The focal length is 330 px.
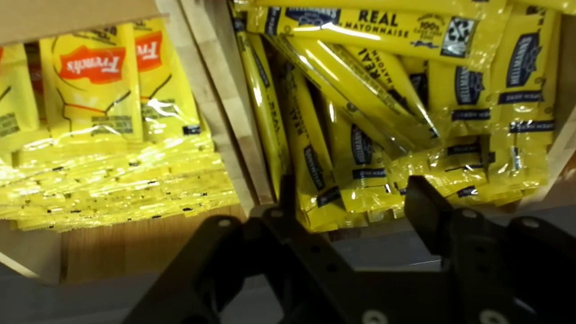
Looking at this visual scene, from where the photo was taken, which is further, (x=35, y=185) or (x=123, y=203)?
(x=123, y=203)

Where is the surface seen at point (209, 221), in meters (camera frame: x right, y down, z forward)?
(-0.029, 0.021, 0.118)

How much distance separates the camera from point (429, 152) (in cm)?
19.1

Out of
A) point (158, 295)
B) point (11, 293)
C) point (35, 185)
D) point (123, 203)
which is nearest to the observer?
point (158, 295)

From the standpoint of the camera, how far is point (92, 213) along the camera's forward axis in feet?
0.64

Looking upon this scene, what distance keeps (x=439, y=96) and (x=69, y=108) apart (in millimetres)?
162

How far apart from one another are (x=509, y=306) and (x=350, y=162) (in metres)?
0.12

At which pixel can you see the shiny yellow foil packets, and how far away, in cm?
(378, 108), 15.9 cm

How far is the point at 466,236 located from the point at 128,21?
0.13 m

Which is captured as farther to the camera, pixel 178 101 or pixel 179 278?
pixel 178 101

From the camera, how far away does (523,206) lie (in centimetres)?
20.9

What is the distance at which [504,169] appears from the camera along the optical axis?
178 millimetres

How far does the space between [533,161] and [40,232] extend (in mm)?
308

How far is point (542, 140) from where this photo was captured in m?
0.17

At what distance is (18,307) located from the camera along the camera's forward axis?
0.29 m

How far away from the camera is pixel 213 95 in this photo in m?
0.13

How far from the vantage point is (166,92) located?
131 mm

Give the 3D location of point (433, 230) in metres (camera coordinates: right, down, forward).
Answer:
(0.058, 0.027, 0.134)

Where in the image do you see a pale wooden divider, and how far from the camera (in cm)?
[238, 108], 13.6 cm
